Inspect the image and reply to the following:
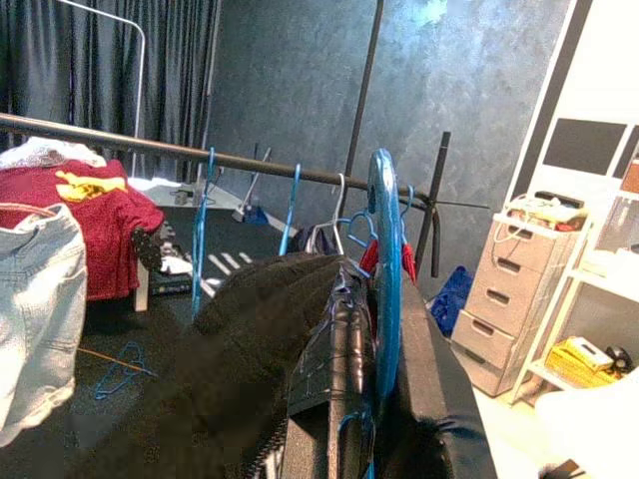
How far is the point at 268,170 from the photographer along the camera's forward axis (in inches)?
24.88

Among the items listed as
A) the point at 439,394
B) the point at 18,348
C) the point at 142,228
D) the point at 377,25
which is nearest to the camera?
the point at 439,394

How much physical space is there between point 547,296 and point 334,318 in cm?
168.2

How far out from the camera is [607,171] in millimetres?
1507

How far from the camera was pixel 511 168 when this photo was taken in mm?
1778

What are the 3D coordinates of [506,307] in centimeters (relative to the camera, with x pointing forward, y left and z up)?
(151.6, -69.7, -25.9)

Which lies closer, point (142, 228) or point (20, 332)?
point (20, 332)

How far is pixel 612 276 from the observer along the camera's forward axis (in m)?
1.335

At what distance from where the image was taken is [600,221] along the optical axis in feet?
4.818

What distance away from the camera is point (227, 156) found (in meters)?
0.596

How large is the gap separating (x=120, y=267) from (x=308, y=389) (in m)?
1.419

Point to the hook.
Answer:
(383, 250)

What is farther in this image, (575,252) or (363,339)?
(575,252)

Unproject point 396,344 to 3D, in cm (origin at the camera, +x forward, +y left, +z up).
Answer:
(6.7, -1.2, -1.7)

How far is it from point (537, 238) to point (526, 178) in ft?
1.361

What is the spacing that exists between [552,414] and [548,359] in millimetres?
735

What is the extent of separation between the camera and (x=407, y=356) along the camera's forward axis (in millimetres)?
67

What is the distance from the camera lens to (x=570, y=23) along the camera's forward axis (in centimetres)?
159.6

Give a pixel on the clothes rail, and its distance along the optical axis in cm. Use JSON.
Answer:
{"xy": [200, 154], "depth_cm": 55.0}
